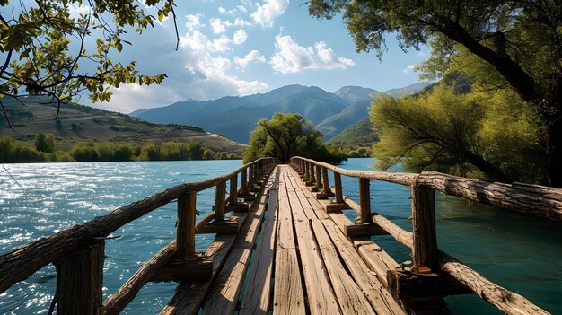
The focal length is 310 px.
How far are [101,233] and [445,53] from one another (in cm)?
1590

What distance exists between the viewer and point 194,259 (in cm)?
354

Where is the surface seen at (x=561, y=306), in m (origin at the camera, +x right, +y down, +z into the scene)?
(4.62, 2.45, 5.04)

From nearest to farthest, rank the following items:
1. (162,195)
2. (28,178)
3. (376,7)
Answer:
(162,195), (376,7), (28,178)

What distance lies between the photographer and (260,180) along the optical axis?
1559 centimetres

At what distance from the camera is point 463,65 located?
526 inches

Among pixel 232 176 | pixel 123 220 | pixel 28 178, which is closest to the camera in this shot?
pixel 123 220

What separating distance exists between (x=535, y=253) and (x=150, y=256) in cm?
1023

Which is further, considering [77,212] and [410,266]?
[77,212]

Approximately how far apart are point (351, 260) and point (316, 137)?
49.3m

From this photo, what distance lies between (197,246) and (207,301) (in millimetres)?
5614

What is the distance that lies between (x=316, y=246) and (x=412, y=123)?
1210 centimetres

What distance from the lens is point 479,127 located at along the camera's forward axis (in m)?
14.2

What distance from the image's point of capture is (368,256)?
163 inches

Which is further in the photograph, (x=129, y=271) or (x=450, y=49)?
(x=450, y=49)

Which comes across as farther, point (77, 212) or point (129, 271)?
point (77, 212)

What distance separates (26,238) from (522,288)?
567 inches

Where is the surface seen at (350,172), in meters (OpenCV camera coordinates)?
(1.33, 0.29, 5.85)

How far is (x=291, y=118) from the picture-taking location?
51.7 meters

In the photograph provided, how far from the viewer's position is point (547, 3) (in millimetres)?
9578

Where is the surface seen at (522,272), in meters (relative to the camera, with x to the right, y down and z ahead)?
(5.21, 2.48, 6.62)

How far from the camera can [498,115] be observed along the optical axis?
1280 centimetres

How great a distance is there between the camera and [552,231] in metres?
10.2
